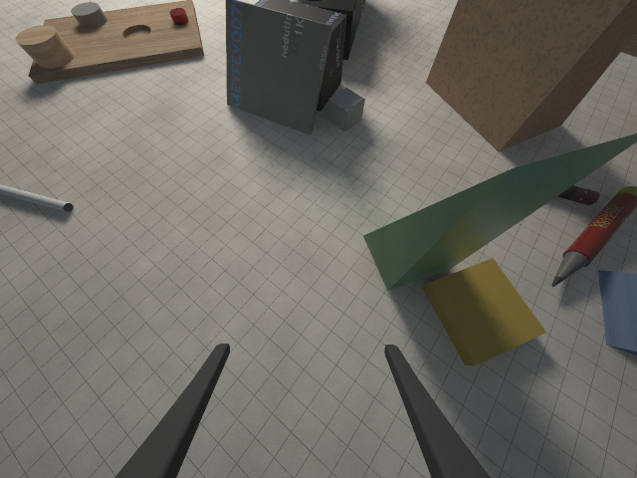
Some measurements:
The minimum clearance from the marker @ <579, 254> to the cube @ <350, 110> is 18.1 centimetres.
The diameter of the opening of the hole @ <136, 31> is 3.0 centimetres.
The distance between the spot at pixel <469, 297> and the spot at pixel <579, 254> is 8.1 centimetres.
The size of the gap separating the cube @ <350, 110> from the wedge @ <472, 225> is 9.9 centimetres.
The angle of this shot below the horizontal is 64°.
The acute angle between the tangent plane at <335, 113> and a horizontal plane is 90°.
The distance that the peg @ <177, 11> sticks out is 0.9 centimetres.
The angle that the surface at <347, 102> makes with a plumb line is 89°.
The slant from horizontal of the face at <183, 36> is 0°.
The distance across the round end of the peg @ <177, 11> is 1.7 centimetres.
